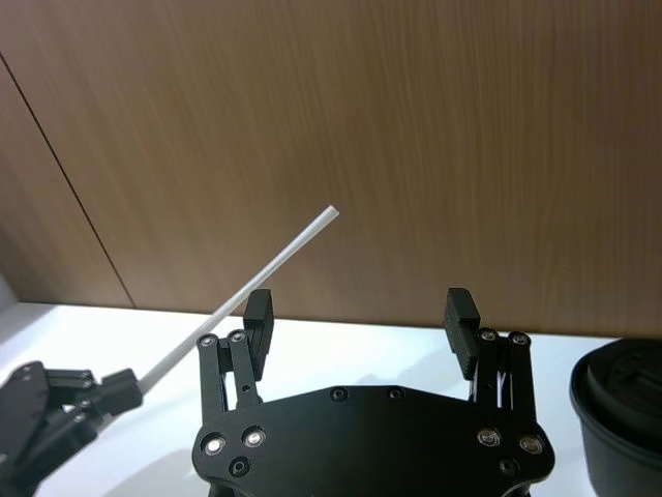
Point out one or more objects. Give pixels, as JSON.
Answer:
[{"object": "straw", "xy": [290, 251]}]

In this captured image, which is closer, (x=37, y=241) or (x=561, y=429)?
(x=561, y=429)

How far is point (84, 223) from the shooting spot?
627 mm

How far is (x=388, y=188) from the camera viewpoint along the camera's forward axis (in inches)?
15.91

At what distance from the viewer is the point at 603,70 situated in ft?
0.969

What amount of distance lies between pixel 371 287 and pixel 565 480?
24.8cm

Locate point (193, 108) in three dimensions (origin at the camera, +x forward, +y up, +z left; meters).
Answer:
(0.445, 0.154, 0.153)

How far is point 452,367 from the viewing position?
41.4 centimetres

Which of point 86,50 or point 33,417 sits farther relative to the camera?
point 86,50

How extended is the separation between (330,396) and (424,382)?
31.0 cm

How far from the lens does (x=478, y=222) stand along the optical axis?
385mm

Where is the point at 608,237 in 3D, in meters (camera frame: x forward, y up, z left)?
(0.346, 0.009, -0.237)

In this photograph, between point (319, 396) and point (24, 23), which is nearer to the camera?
point (319, 396)

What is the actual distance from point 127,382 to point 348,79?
302 millimetres

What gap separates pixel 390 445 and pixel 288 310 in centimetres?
43.3

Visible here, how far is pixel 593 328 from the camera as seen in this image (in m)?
0.388

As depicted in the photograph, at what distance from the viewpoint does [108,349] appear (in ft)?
1.973

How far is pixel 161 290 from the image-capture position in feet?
2.073
